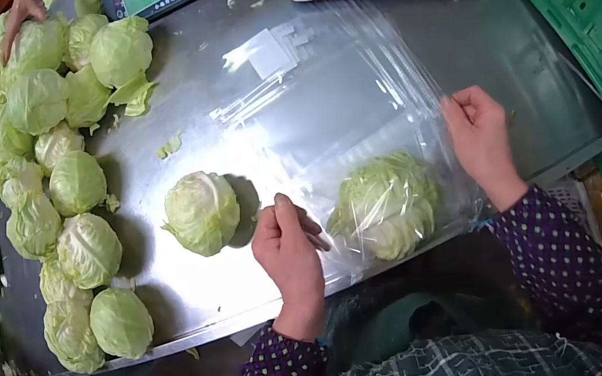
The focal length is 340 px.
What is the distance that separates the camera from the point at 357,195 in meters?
0.396

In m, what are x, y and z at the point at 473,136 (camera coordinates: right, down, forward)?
(0.171, -0.051, 0.310)

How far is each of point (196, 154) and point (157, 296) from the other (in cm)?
27.0

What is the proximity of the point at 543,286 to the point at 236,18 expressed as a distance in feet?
2.095

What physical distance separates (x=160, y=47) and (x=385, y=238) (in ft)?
1.869

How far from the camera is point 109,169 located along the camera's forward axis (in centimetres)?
62.8

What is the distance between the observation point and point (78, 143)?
23.95 inches

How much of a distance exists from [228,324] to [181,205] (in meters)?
0.219

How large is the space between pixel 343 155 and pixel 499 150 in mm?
251

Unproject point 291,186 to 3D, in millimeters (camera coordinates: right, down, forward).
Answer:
(-15, -2, 536)

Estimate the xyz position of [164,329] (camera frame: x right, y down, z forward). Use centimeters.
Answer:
(-27.2, 26.4, 57.8)

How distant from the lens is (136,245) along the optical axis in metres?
0.622

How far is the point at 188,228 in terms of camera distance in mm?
458

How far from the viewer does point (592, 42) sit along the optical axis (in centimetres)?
35.7

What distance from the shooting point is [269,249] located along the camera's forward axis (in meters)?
0.341

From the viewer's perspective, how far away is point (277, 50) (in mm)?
539

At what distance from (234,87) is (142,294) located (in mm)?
418

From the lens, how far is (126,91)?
600 millimetres
